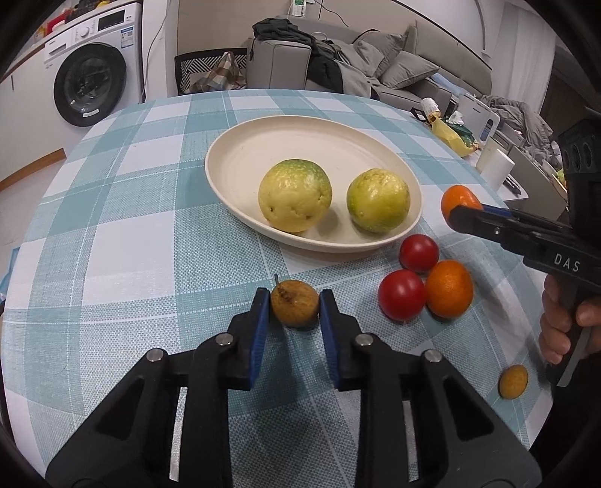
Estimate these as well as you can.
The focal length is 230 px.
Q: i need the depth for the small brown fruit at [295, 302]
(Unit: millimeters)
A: 110
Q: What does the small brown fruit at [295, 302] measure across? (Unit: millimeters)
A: 24
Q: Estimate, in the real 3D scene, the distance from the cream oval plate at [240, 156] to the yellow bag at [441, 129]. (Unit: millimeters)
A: 723
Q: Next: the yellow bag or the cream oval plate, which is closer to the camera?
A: cream oval plate
